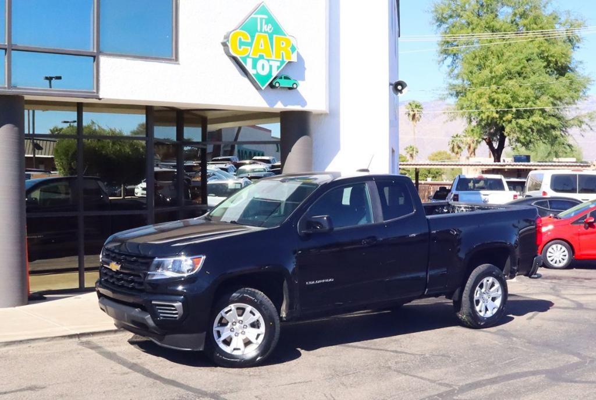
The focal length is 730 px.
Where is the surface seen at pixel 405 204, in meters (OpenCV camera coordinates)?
(1.28, 0.05, 8.63)

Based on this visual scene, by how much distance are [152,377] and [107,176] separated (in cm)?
564

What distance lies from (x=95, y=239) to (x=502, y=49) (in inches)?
1472

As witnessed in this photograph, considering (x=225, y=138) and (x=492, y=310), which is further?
(x=225, y=138)

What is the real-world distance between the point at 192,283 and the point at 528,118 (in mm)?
38454

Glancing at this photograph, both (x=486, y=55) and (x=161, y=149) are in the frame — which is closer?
(x=161, y=149)

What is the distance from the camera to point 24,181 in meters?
10.2

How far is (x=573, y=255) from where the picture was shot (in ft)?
51.1

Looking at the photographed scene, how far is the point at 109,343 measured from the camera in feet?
27.2

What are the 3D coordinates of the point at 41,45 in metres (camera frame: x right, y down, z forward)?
(-3.67, -2.21, 10.39)

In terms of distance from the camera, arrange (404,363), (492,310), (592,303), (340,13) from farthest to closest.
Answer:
(340,13) → (592,303) → (492,310) → (404,363)

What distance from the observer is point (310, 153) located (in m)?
13.4

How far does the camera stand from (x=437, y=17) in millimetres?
48062

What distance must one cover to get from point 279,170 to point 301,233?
252 inches

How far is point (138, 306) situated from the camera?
23.5 feet

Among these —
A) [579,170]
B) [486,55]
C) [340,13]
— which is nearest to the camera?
[340,13]

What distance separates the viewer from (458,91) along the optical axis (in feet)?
150

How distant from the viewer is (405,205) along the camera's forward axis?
8.62 meters

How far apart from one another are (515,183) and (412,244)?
84.5ft

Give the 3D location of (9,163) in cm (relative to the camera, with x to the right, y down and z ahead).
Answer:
(-397, -50, 999)

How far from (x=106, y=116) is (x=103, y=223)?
1729 mm

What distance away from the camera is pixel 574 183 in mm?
23141

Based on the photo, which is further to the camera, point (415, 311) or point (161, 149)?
point (161, 149)
